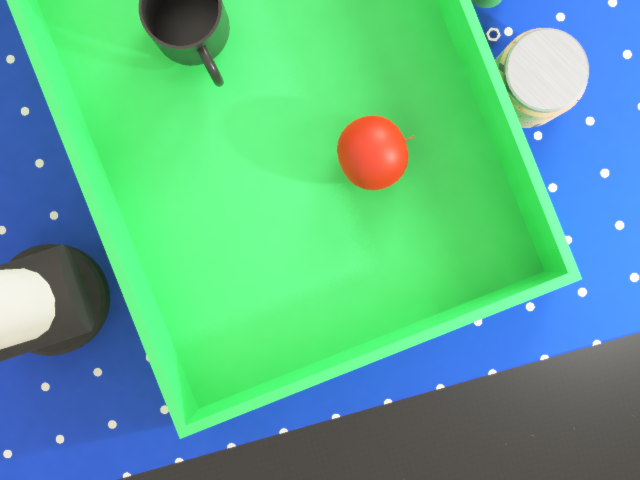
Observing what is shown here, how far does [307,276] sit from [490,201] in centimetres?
20.2

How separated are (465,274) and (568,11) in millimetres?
290

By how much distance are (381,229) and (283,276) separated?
0.365ft

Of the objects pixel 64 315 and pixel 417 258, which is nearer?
pixel 64 315

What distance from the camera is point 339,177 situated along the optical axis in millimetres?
1226

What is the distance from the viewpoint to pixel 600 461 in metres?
1.909

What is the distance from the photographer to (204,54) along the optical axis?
3.738 ft

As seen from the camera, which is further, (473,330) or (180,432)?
(473,330)

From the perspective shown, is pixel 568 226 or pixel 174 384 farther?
pixel 568 226

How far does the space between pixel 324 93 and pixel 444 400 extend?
0.818m

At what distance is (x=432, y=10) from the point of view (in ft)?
4.029

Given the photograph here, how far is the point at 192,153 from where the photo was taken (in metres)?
1.226

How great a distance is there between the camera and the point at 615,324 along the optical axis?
4.028ft

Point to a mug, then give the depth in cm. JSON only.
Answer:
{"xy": [187, 30], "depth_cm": 122.4}

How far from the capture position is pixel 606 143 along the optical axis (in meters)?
1.230

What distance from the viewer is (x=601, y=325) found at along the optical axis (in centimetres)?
122.8

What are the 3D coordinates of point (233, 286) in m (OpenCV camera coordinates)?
(-0.088, 0.048, 1.225)

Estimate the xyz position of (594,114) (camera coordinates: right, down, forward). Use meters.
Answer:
(0.282, -0.129, 1.230)
